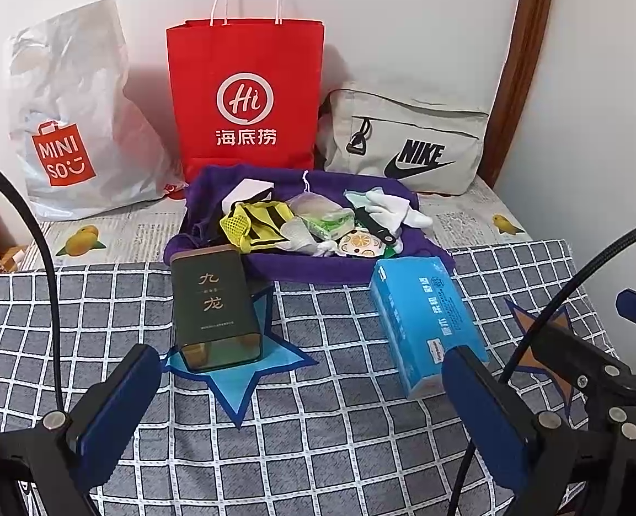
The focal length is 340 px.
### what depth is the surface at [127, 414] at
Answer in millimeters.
79 millimeters

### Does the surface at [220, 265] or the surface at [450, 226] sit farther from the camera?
the surface at [450, 226]

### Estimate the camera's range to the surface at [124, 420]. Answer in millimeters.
77 millimeters

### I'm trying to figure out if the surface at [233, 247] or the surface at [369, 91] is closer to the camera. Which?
the surface at [233, 247]

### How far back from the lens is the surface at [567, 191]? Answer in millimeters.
589 millimeters

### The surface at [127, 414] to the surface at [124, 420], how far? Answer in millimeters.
3 millimeters

